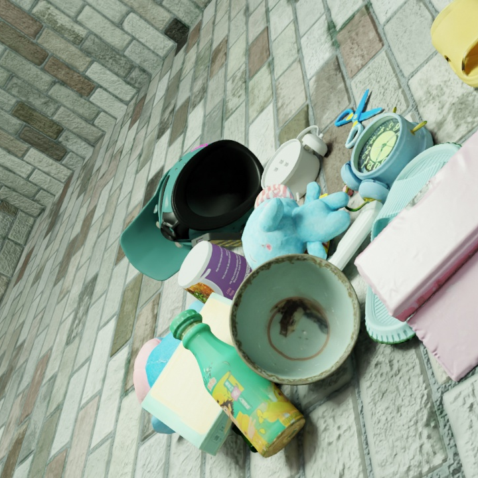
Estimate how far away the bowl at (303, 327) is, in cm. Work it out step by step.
Opposite edges: (229, 319), (361, 319)
Actual span across the line of sight ≈ 16.6 cm
Span in the image = 361 - 229 = 132 px
Focal length ≈ 610 px
Distance from the camera = focal length · actual span / span in the image = 610 · 16.6 / 132 = 76.7 cm
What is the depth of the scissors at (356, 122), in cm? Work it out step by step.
Opposite edges: (345, 146), (383, 108)
Actual span across the line of sight ≈ 9.3 cm
Span in the image = √((383 - 345)² + (146 - 108)²) = 54 px
Distance from the camera = focal length · actual span / span in the image = 610 · 9.3 / 54 = 105.1 cm
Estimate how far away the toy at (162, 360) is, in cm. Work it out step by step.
Opposite edges: (194, 301), (164, 434)
Actual span across the line of sight ≈ 22.7 cm
Span in the image = √((194 - 164)² + (434 - 301)²) = 136 px
Distance from the camera = focal length · actual span / span in the image = 610 · 22.7 / 136 = 101.8 cm
